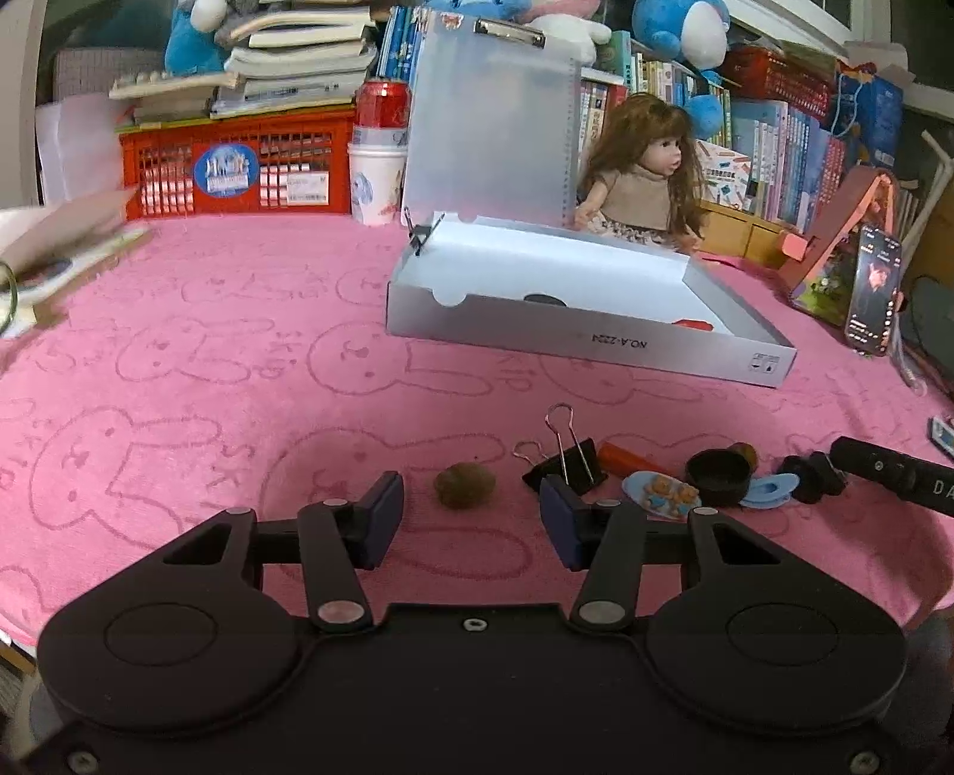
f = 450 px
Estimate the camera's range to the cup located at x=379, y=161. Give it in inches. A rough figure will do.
19 in

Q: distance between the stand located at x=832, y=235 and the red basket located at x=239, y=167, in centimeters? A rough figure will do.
83 cm

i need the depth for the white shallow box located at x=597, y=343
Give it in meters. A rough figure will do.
0.28 m

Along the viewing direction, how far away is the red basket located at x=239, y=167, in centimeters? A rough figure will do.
51 cm

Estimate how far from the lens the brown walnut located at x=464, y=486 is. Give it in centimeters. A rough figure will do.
17 cm

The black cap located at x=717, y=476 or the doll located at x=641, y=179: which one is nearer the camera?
the black cap

